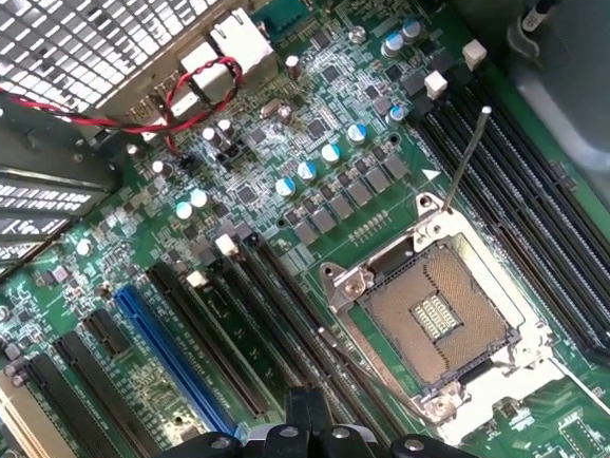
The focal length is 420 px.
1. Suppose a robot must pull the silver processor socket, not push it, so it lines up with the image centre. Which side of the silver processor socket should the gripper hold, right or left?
Left
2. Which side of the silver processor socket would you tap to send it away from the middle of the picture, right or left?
Left
